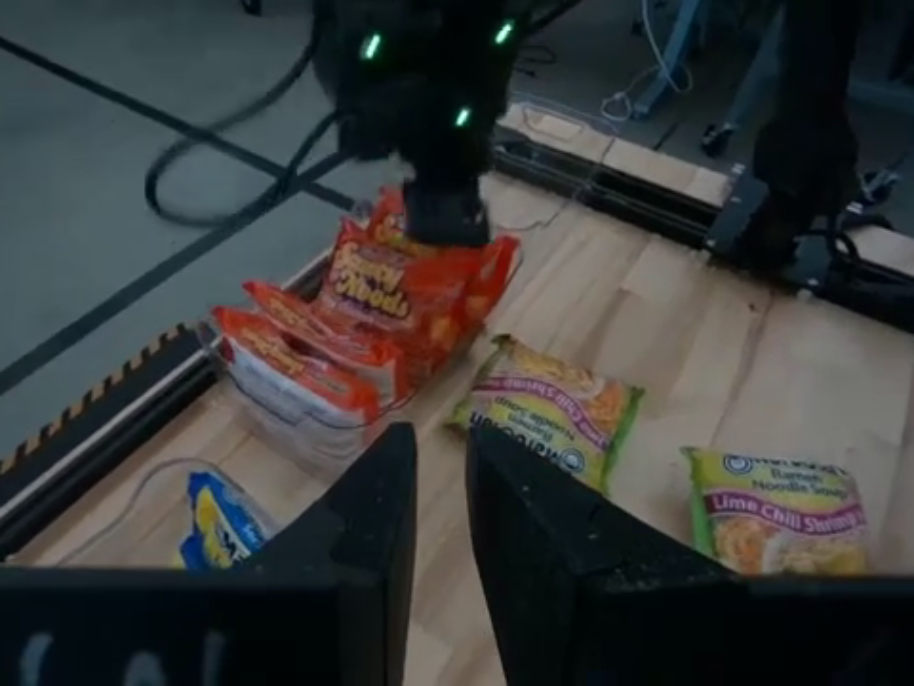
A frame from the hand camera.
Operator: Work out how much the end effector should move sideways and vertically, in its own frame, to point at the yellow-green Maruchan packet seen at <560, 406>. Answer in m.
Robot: The alignment correction needed for the yellow-green Maruchan packet seen at <560, 406> in the tool frame is 0.125 m right and 0.160 m down.
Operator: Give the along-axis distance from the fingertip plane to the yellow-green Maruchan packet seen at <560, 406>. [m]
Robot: For the fingertips to be even with the yellow-green Maruchan packet seen at <560, 406>, the arm must advance 0.360 m.
